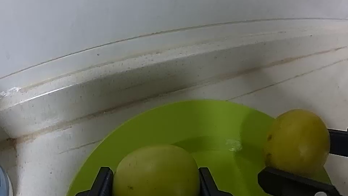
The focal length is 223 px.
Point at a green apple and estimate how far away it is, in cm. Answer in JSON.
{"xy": [156, 186], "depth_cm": 9.4}
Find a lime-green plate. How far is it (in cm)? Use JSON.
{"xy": [85, 175], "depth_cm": 15.0}
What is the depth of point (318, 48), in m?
0.282
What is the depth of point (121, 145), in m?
0.167
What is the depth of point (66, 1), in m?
0.128
